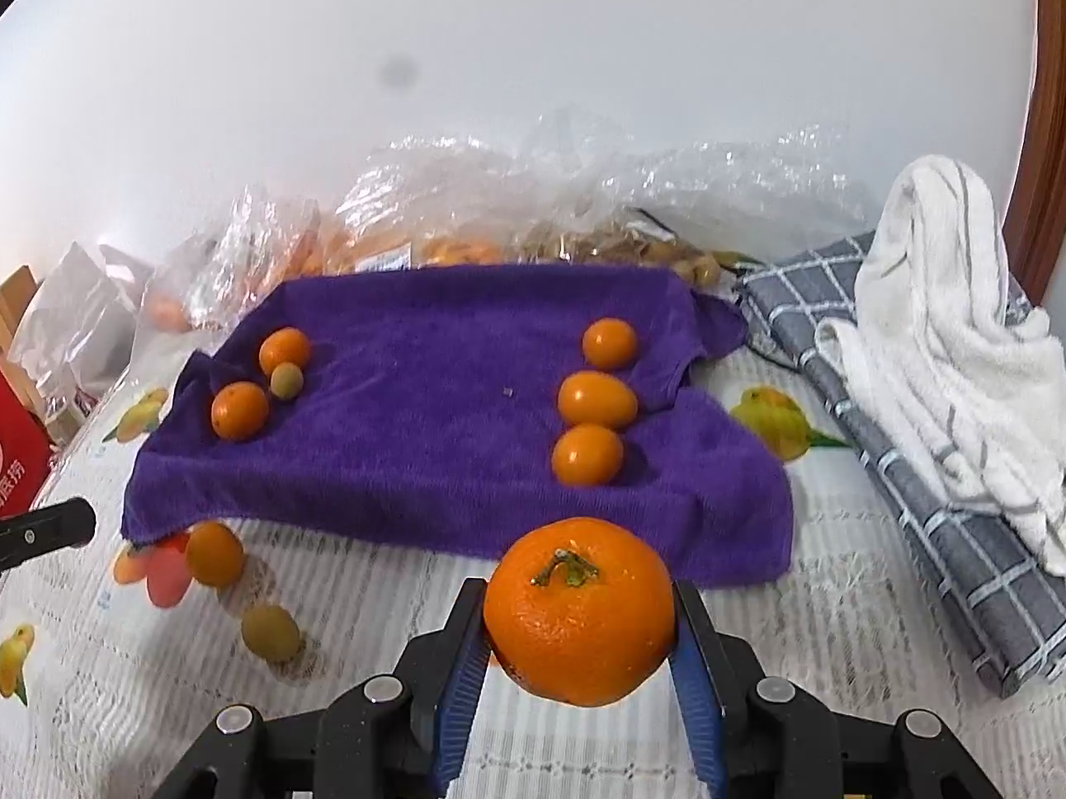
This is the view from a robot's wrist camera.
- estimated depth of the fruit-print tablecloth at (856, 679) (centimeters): 18.0
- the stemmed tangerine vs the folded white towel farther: folded white towel
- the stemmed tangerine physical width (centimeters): 3.9
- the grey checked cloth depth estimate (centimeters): 17.0
